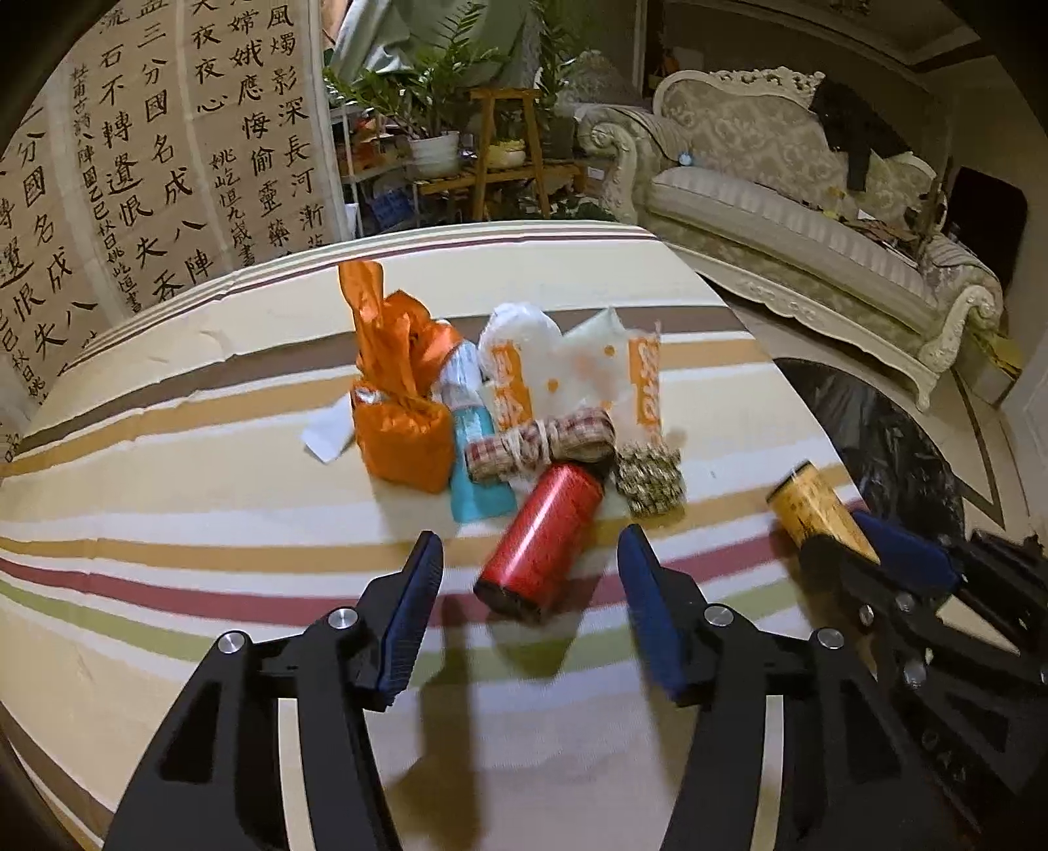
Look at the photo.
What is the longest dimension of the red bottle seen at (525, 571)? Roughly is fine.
5 centimeters.

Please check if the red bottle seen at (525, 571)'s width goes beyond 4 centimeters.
No.

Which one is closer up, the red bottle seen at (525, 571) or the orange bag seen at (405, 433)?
The red bottle.

